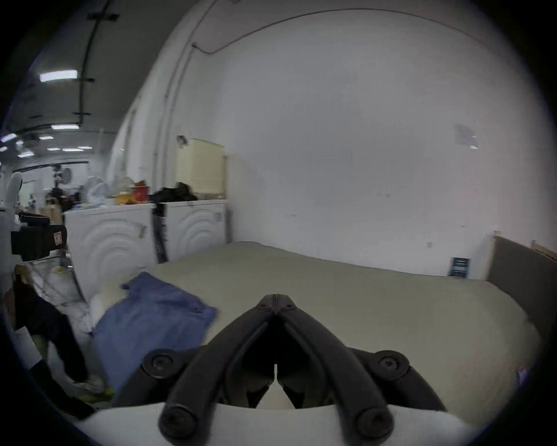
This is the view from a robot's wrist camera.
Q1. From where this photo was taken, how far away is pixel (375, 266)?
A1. About 94.9 centimeters

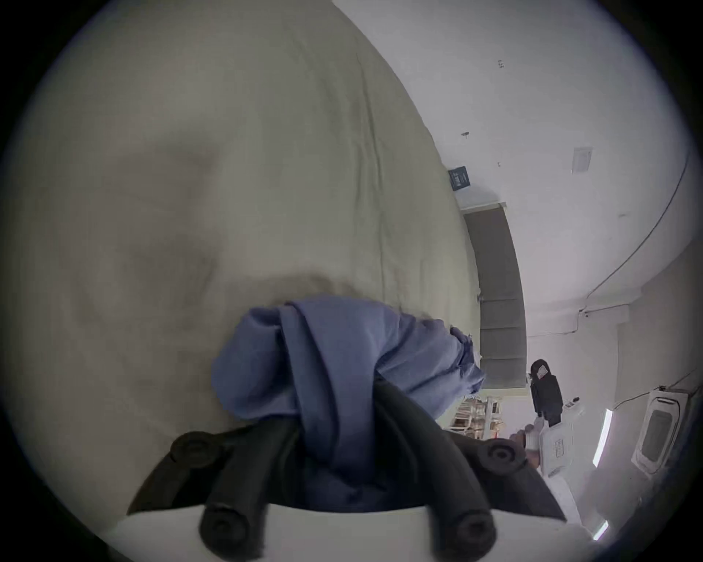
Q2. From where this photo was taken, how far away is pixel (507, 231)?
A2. About 104.4 centimeters

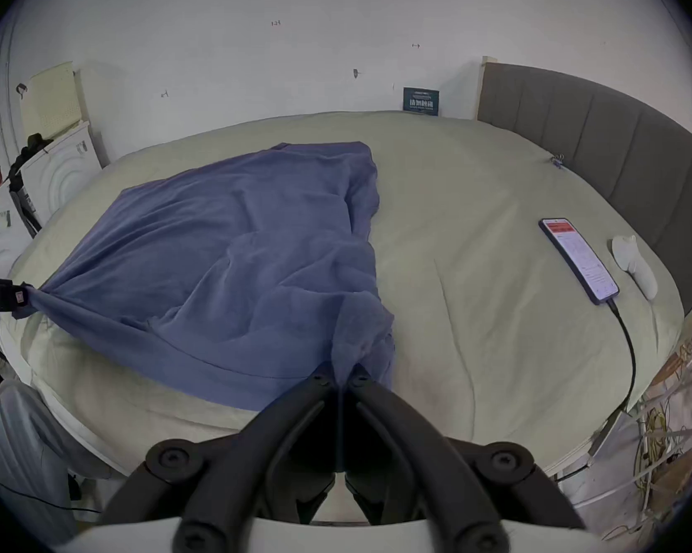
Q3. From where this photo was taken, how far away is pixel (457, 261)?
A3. About 23.5 centimeters

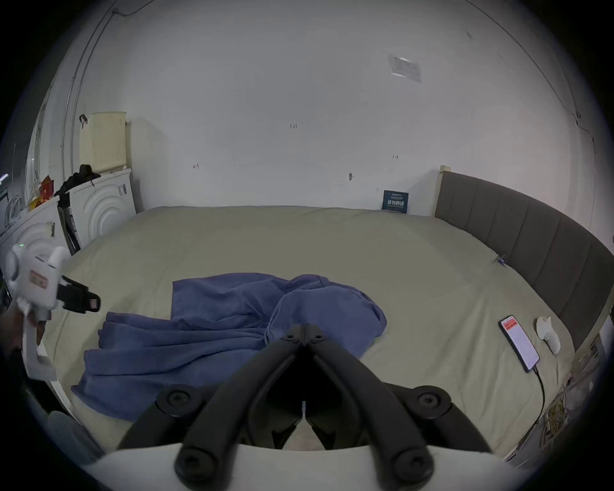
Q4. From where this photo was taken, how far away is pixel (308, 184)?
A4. About 101.1 centimeters

